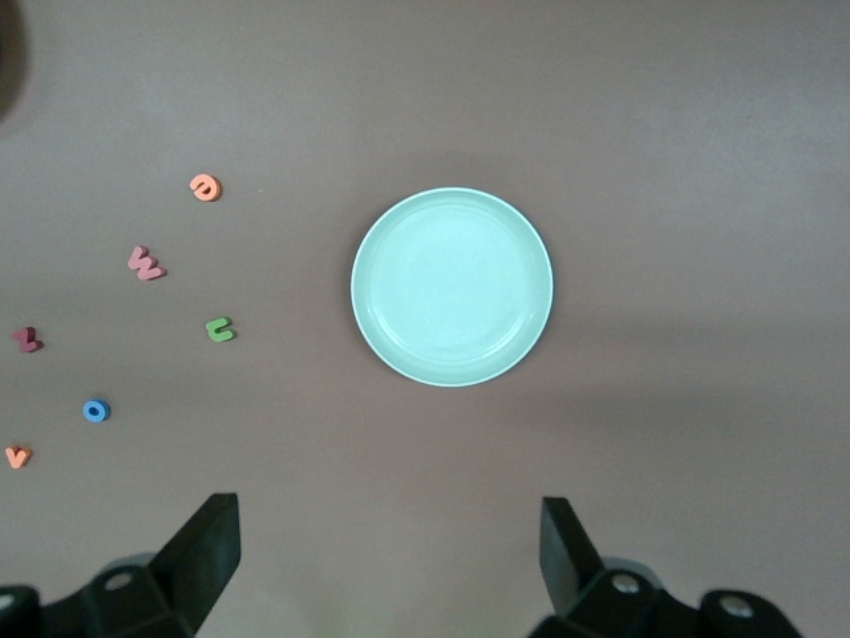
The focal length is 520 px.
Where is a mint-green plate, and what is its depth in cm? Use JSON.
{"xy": [453, 269], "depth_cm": 52.0}
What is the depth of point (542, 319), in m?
0.51
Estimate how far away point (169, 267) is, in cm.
53.4
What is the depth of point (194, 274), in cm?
53.5
